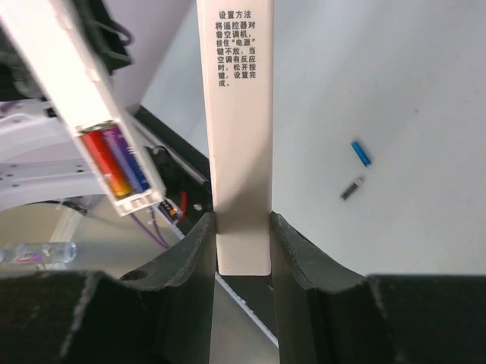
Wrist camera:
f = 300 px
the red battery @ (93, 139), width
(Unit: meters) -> 0.011 m
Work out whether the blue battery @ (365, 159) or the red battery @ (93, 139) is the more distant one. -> the blue battery
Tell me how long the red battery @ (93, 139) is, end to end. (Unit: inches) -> 1.7 in
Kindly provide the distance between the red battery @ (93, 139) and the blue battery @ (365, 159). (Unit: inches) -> 15.1 in
